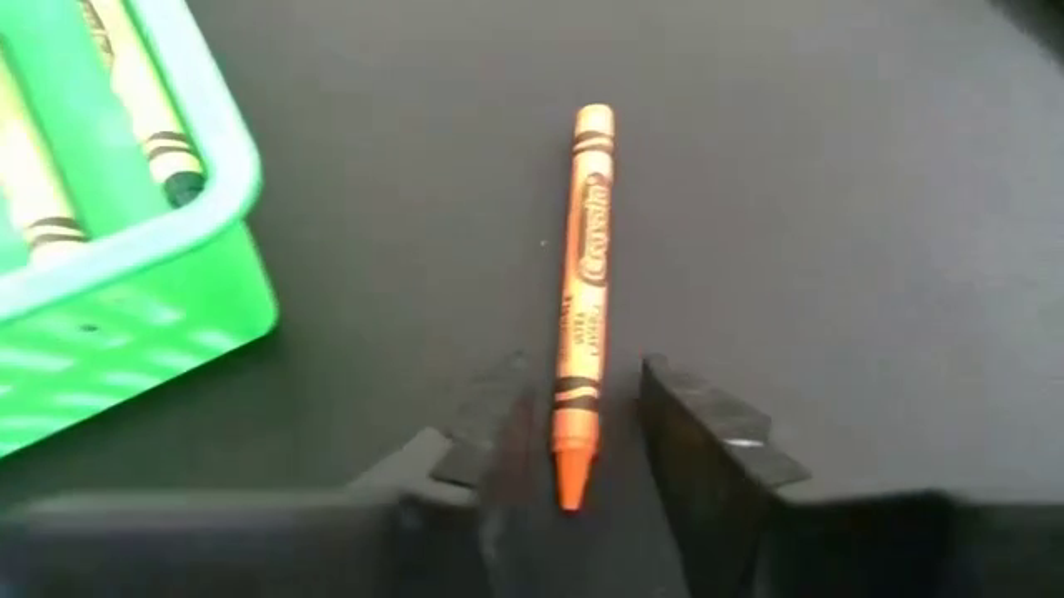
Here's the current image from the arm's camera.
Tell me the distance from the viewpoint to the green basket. The camera is 110 mm from the green basket.
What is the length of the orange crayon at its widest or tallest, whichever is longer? It's 88 mm long.
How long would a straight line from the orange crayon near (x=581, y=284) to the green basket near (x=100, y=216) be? That's roughly 100 mm.
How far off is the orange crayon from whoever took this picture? It's roughly 109 mm from the lens.
